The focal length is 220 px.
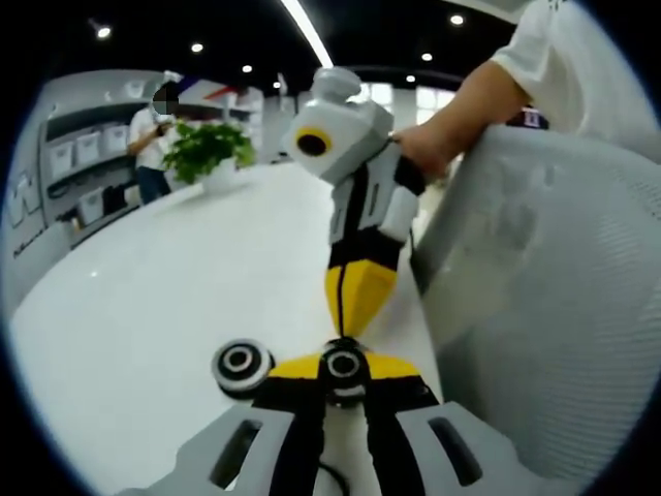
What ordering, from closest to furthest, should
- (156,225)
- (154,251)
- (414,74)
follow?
(154,251) → (156,225) → (414,74)

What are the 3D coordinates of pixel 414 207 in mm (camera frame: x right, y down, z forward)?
(48, -30, 130)

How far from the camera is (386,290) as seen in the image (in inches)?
5.12

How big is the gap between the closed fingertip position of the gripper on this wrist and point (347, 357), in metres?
0.010

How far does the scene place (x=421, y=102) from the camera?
3.882 meters

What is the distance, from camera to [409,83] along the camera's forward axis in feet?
12.131

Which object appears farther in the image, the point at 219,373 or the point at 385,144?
the point at 385,144

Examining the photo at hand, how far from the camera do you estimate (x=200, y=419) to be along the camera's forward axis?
91mm

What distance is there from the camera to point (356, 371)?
11.5 cm

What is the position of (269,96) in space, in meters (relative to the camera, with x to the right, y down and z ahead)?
(-1.625, -3.699, 3.975)

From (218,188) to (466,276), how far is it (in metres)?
0.817

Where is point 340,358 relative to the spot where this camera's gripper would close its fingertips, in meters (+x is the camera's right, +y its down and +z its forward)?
(-0.002, 0.005, 0.009)

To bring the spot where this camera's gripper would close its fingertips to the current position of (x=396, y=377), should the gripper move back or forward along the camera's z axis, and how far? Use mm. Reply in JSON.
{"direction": "back", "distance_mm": 32}

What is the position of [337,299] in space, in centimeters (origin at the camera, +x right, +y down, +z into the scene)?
(-0.1, 2.8, 14.0)

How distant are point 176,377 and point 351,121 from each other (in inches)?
8.97

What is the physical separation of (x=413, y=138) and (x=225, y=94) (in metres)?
3.652

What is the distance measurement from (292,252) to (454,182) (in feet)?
0.744

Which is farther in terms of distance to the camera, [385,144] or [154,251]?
[154,251]

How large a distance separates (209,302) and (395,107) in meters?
5.278

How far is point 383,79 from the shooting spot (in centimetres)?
374.7

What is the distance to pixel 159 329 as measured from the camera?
155 millimetres

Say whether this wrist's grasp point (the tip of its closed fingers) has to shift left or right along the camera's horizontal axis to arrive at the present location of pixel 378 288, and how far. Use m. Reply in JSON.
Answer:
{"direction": "right", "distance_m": 0.020}

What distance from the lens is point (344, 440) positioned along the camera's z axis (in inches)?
3.58

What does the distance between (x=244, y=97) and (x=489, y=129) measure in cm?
447.5

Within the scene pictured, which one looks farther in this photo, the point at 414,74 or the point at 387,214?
the point at 414,74

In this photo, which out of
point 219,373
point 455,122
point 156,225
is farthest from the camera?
point 156,225

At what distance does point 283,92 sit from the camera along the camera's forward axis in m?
1.651
